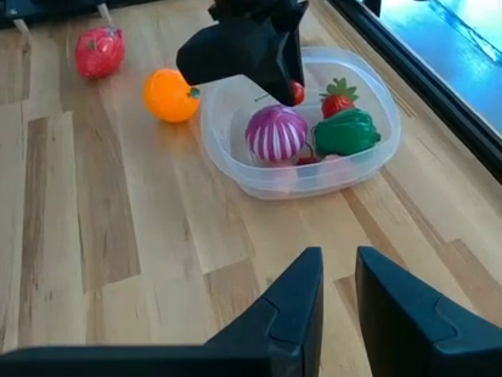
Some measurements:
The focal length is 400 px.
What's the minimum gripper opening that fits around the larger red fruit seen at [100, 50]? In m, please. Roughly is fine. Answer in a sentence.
It measures about 0.05 metres.
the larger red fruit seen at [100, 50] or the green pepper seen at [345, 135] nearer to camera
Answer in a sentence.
It's the green pepper.
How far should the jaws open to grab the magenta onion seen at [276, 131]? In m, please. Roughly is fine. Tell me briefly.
Somewhere near 0.05 metres.
